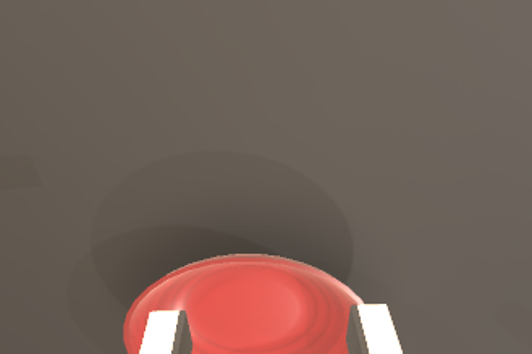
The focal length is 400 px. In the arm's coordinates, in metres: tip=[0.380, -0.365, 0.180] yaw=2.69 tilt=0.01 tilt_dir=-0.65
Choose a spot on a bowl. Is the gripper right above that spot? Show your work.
Bowl: at (254, 328)
Where the gripper would land: (265, 158)
Offset right in the picture ≈ -0.012 m
Offset up in the picture ≈ -0.143 m
Picture right, in the arm's axes = (cos(yaw), sin(yaw)) = (cos(2.69), sin(2.69)) = (-0.900, 0.436)
Picture up, in the arm's axes = (-sin(yaw), cos(yaw)) = (-0.436, -0.900)
Move = offset right × picture right + offset up × picture up = -0.012 × (-0.900, 0.436) + (-0.143) × (-0.436, -0.900) = (0.073, 0.123) m
Target = tip + move = (0.380, -0.365) + (0.073, 0.123) = (0.453, -0.242) m
Distance to move = √(0.073² + 0.123²) = 0.143 m
Lined up (within 0.02 m)? 0.143 ≥ 0.02, so no
